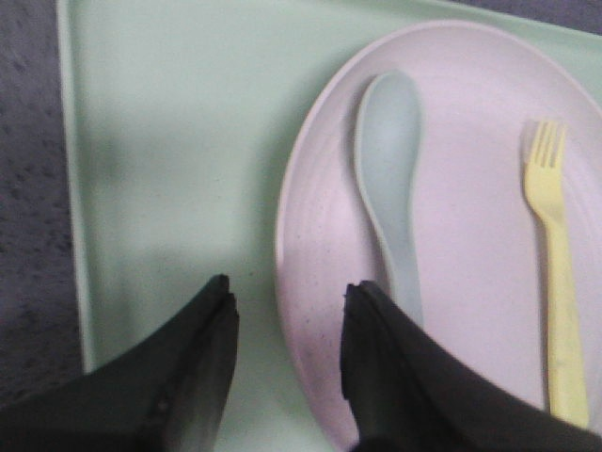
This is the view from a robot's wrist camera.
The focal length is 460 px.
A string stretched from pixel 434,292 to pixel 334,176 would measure 3 inches.
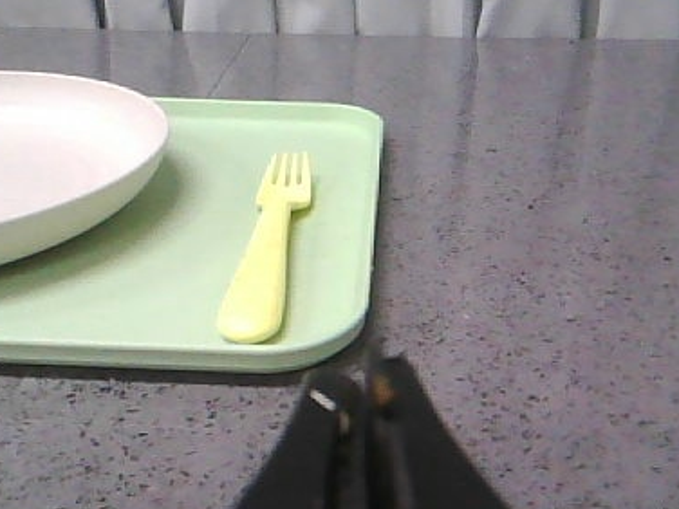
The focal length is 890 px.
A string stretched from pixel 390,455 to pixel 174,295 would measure 10 inches.
